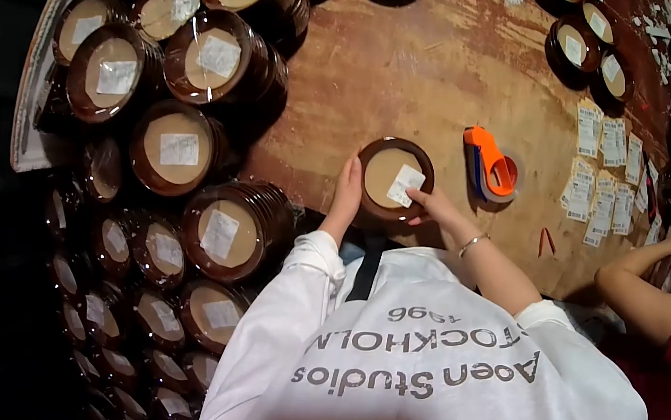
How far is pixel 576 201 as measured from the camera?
1.735 ft

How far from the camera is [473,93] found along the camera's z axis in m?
0.526

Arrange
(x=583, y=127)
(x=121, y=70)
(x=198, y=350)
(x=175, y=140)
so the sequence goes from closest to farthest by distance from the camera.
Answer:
(x=121, y=70) < (x=175, y=140) < (x=198, y=350) < (x=583, y=127)

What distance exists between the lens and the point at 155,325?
0.491 metres

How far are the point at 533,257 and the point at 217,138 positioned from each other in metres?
0.704

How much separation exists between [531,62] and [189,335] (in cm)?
91.2

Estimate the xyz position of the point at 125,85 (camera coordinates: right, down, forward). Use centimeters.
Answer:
(-30.6, -17.2, 30.8)

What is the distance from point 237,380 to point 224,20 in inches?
17.63

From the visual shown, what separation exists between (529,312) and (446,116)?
1.349ft

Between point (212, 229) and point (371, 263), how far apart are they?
27.5 centimetres

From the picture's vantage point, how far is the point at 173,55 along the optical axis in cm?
33.5

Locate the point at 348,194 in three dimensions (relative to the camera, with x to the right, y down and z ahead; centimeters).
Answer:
(2.1, -2.4, 46.7)

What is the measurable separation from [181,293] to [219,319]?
8.2cm

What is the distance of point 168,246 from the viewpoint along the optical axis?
46.4 centimetres

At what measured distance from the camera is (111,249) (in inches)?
19.20

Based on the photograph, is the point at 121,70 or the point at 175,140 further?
the point at 175,140

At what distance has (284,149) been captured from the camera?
0.595 m

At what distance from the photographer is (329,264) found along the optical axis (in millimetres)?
404

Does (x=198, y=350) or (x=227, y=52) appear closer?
(x=227, y=52)

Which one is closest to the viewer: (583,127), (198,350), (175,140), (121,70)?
(121,70)

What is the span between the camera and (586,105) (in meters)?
0.486

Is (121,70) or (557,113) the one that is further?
(557,113)

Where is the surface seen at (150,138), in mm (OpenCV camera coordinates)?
(-292, -108, 380)
